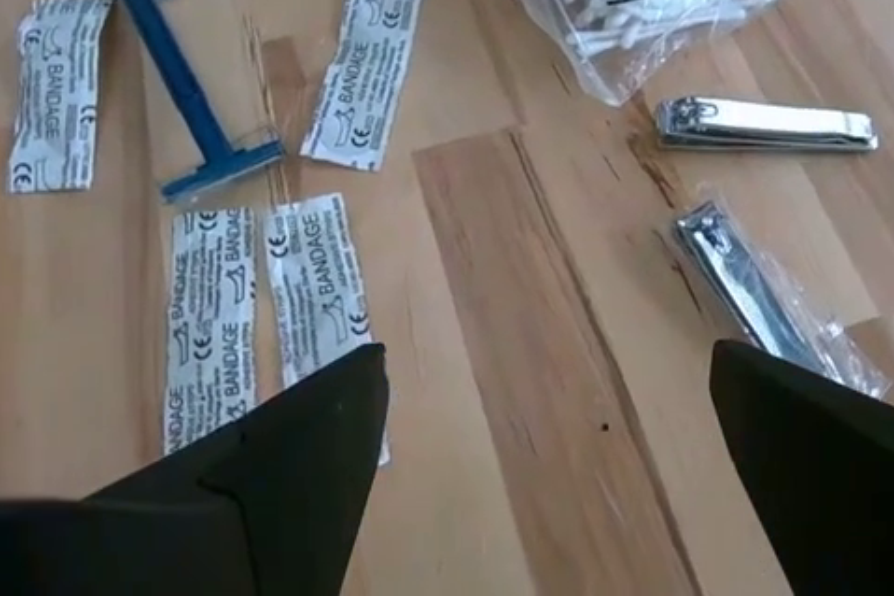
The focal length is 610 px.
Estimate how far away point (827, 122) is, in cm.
21.3
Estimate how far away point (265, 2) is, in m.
0.236
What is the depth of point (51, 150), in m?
0.209
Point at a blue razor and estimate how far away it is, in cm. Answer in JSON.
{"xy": [183, 83], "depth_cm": 20.5}
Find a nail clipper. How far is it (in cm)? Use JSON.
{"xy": [762, 122], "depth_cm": 20.9}
